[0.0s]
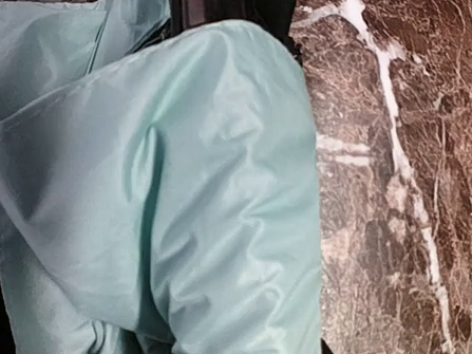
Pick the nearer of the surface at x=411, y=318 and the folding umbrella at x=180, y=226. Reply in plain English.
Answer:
When the surface at x=411, y=318 and the folding umbrella at x=180, y=226 are compared by distance to the camera, the closer is the folding umbrella at x=180, y=226.
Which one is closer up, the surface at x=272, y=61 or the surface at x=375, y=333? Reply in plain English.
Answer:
Of the surface at x=272, y=61 and the surface at x=375, y=333, the shallower in depth is the surface at x=272, y=61.
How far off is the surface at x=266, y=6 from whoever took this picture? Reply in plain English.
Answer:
The camera sees the surface at x=266, y=6 at a depth of 3.3 inches.
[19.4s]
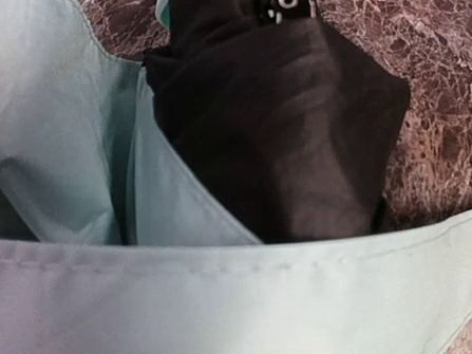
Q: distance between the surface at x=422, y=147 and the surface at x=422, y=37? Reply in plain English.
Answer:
In the real scene, the surface at x=422, y=147 and the surface at x=422, y=37 are separated by 1.9 inches, point to point.
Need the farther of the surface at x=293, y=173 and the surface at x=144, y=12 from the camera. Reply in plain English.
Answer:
Comparing how far the surface at x=293, y=173 and the surface at x=144, y=12 are from the camera, the farther is the surface at x=144, y=12.
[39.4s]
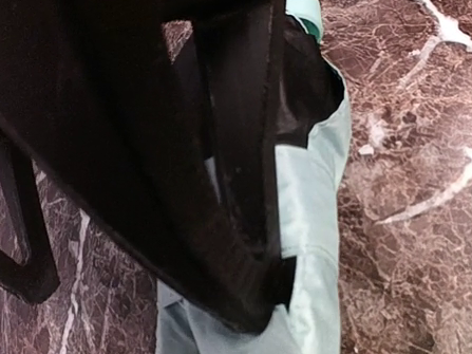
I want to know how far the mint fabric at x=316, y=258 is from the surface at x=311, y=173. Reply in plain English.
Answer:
The mint fabric at x=316, y=258 and the surface at x=311, y=173 sit about 0.9 inches from each other.
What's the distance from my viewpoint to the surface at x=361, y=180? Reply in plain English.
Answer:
The photo places the surface at x=361, y=180 at a depth of 5.3 inches.
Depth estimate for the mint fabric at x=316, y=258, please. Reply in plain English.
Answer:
From the viewpoint of this photo, the mint fabric at x=316, y=258 is 2.9 inches away.
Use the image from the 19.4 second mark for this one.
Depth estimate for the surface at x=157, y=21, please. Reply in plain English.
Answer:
The depth of the surface at x=157, y=21 is 5.3 inches.
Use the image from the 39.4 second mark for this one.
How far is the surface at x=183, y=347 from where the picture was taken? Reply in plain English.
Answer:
The distance from the camera to the surface at x=183, y=347 is 3.7 inches.
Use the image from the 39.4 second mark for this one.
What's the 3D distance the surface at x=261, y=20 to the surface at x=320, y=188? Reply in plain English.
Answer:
As the crow flies, the surface at x=261, y=20 to the surface at x=320, y=188 is 1.7 inches.
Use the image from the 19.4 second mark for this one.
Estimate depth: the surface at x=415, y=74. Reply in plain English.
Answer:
The camera sees the surface at x=415, y=74 at a depth of 4.9 inches.
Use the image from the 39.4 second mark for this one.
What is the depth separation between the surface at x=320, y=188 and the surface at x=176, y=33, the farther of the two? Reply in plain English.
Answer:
The surface at x=176, y=33 is more remote from the camera than the surface at x=320, y=188 by 5.5 inches.
